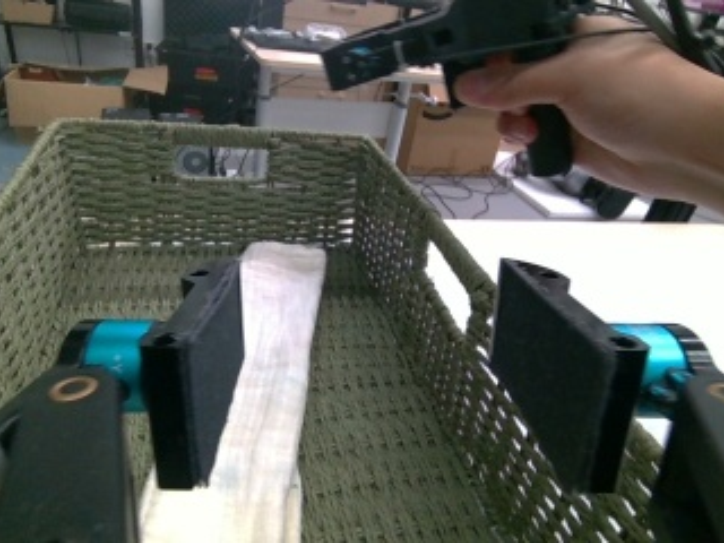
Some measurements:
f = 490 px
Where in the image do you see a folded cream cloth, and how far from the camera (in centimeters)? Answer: (265, 374), 30.8 centimetres
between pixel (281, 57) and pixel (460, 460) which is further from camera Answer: pixel (281, 57)
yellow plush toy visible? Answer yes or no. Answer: no
